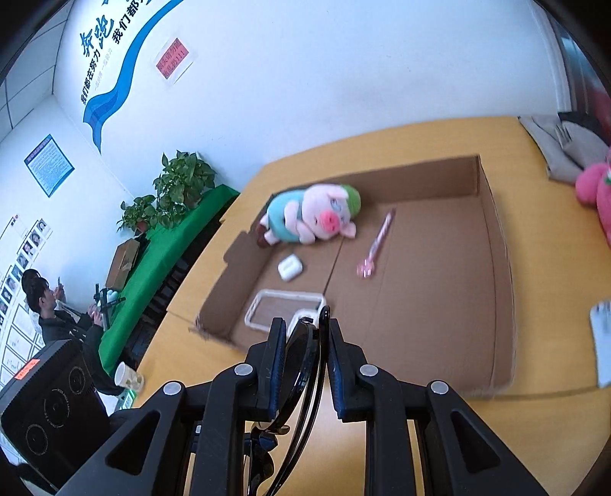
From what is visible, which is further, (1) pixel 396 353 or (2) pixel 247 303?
(2) pixel 247 303

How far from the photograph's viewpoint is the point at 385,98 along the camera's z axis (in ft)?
1.935

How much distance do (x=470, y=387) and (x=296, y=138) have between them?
0.958 meters

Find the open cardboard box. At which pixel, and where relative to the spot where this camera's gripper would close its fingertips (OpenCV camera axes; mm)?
(493, 244), offset (255, -62, 107)

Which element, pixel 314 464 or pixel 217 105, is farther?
pixel 217 105

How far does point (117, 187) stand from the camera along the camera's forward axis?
1.671 meters

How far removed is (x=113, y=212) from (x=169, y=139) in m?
1.216

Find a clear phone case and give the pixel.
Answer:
(285,309)

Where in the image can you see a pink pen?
(376, 244)

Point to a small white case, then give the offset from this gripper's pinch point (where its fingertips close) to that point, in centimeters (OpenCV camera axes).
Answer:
(289, 267), offset (-2.2, -3.0, 28.6)

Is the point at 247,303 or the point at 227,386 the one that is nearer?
the point at 227,386

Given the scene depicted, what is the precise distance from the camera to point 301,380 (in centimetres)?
9.2

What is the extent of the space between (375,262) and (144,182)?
194.8 cm

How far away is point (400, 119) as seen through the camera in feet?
2.076

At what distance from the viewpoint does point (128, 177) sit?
5.109 ft

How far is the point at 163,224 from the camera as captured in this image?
1170 mm

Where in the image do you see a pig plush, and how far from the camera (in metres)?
(313, 218), 0.397 metres

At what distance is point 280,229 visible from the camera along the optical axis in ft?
1.455

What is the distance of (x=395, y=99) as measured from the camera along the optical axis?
1.907ft

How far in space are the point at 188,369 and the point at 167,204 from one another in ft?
3.258

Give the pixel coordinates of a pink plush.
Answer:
(596, 195)

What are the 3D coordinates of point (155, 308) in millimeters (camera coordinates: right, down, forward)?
(-799, 246, 1095)

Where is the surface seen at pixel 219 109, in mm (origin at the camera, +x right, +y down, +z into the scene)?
(-362, -686, 831)
